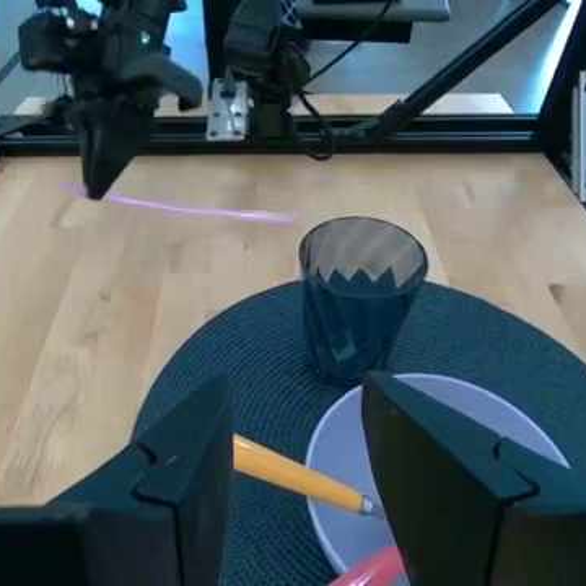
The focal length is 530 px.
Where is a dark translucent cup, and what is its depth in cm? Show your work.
Pixel: (362, 258)
Opposite edges: (363, 217), (363, 373)
Size in the image = 373 − 217 = 156 px
Actual size ≈ 11.9 cm
Distance from the camera = focal length × actual size ÷ size in the image = 530 × 11.9 ÷ 156 = 40.4 cm
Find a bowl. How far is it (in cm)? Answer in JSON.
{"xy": [355, 536], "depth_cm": 30.0}
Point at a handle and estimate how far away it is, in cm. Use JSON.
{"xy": [261, 463], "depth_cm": 25.0}
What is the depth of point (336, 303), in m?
0.350
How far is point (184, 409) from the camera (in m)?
0.087
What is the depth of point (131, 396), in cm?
42.6
